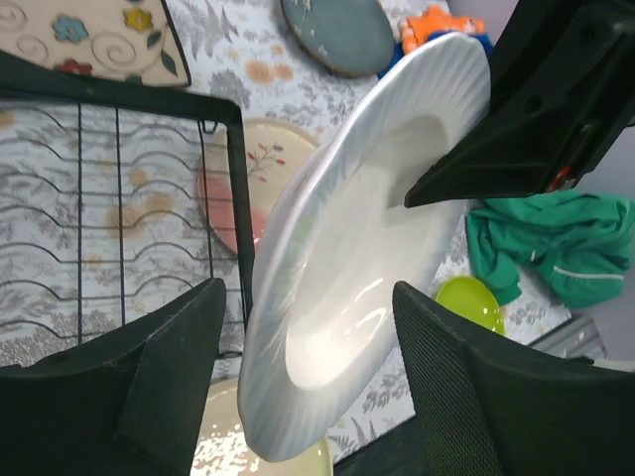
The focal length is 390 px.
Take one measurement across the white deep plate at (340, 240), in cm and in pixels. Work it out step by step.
Physical span ≈ 16.5 cm
Edges: (246, 436), (466, 37)
Span in the image = √((466 − 246)² + (436 − 37)²) = 456 px
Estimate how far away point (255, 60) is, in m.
0.558
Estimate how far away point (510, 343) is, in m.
0.086
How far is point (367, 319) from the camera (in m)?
0.249
